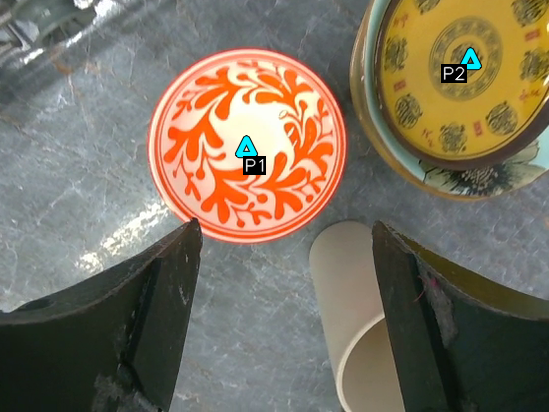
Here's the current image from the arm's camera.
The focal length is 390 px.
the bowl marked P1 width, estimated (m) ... 0.11
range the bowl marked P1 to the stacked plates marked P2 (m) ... 0.17
